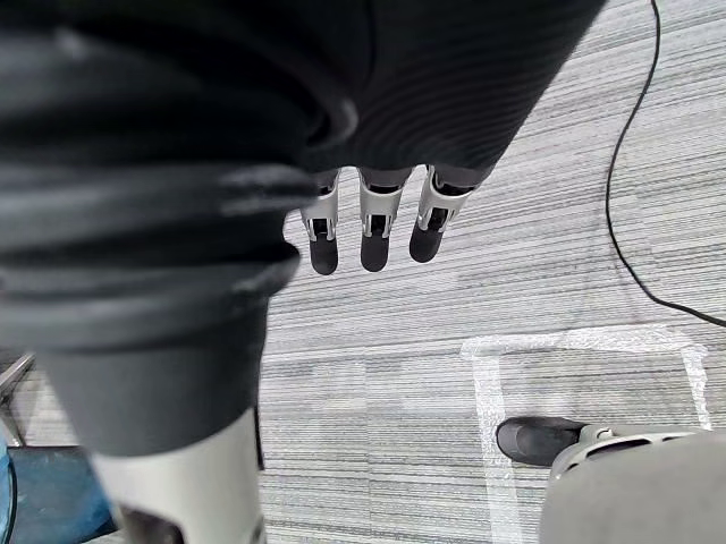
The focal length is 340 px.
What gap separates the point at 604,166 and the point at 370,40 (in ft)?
2.22

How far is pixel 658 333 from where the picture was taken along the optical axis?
486 mm

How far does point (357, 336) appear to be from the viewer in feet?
2.19

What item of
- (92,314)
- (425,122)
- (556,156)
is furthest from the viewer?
(556,156)

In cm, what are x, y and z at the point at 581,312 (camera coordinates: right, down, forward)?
(35.5, 3.8, 52.7)

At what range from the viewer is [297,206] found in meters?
0.06

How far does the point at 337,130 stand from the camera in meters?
0.06

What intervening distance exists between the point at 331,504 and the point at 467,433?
28.1 centimetres

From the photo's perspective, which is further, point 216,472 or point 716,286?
point 716,286

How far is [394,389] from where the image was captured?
2.018 feet

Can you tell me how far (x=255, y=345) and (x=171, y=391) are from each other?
1.5 centimetres

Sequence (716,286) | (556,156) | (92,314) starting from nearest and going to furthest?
(92,314) < (716,286) < (556,156)

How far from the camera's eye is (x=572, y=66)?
612mm

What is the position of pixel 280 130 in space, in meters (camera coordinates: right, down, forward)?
(-0.010, -0.023, 0.049)

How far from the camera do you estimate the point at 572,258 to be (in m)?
0.55

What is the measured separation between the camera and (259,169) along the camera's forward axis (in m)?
0.05

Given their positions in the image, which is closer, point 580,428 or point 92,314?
point 92,314

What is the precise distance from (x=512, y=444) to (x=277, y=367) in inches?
18.16

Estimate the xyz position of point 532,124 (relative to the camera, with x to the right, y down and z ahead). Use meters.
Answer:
(0.329, -0.298, 0.619)

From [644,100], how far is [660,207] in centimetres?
19.4

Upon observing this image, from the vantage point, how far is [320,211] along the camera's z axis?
138mm

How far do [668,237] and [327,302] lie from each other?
576mm

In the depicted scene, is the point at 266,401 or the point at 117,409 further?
the point at 266,401
